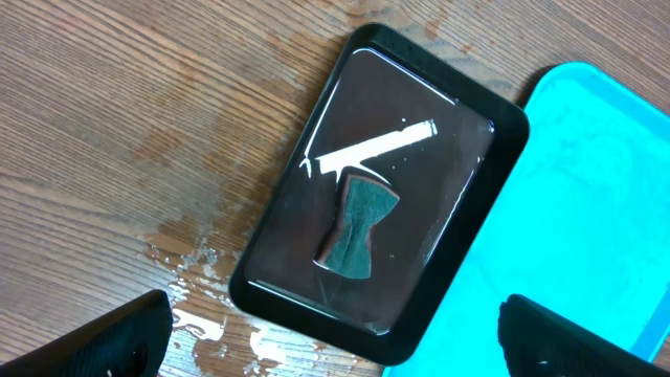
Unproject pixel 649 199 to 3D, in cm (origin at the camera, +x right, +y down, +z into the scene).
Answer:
(35.6, 1.1, 38.3)

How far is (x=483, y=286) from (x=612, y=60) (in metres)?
0.278

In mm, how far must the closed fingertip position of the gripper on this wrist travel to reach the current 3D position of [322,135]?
241

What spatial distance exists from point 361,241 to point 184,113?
0.646 feet

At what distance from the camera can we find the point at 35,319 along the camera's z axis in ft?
1.006

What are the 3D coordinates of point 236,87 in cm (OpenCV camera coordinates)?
(-9.0, -9.2, 30.5)

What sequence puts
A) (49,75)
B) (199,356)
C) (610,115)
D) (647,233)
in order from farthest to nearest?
(647,233) > (610,115) > (199,356) > (49,75)

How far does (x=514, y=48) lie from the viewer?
34.0 cm

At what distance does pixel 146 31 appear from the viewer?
28.8 cm

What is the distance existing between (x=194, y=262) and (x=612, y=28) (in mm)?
488

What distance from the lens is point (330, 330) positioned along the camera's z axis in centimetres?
33.1

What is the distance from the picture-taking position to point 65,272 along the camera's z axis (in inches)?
12.00

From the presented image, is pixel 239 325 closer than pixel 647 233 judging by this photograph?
Yes

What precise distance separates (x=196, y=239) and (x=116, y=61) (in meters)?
0.169

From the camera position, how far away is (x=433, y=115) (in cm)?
33.3

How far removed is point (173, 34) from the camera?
0.957 feet

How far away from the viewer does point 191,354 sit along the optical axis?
332mm

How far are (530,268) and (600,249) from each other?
0.291 feet

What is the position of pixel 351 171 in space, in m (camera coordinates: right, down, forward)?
(0.014, -0.018, 0.329)

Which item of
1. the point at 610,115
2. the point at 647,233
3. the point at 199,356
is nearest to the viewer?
the point at 199,356

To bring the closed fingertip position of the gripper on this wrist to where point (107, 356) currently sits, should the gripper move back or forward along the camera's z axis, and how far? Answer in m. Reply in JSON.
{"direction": "back", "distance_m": 0.026}

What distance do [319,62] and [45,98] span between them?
0.773 ft

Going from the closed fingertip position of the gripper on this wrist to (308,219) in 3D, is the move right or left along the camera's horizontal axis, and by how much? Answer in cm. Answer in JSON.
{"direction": "left", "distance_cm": 2.6}

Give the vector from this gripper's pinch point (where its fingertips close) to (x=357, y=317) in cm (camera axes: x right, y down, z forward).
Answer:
(2.3, 9.9, 25.6)

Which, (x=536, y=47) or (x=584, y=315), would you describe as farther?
(x=584, y=315)

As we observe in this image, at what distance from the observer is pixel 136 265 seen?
313 mm

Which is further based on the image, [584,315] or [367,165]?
[584,315]
